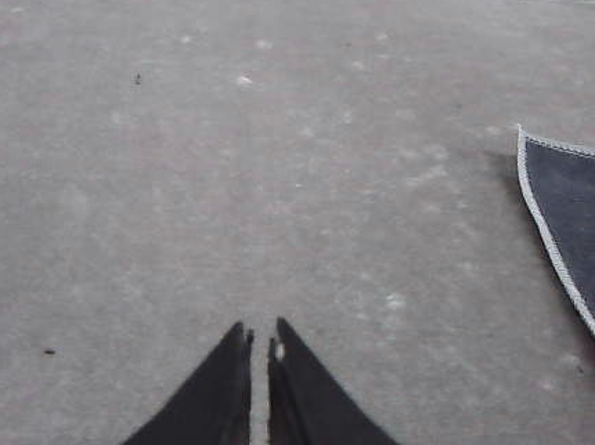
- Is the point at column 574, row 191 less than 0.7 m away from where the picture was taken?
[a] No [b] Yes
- [b] Yes
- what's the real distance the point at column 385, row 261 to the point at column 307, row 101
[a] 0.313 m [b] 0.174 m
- [b] 0.174 m
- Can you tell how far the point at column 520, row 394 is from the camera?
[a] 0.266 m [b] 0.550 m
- [a] 0.266 m
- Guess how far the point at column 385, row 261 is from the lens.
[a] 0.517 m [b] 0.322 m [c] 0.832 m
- [b] 0.322 m
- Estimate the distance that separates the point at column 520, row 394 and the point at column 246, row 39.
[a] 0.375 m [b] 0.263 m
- [a] 0.375 m
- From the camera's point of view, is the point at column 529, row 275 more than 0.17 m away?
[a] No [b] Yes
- [b] Yes
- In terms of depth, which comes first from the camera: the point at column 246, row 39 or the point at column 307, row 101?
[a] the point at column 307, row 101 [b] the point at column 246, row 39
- [a] the point at column 307, row 101
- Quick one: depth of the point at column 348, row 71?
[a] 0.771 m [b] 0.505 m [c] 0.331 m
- [b] 0.505 m
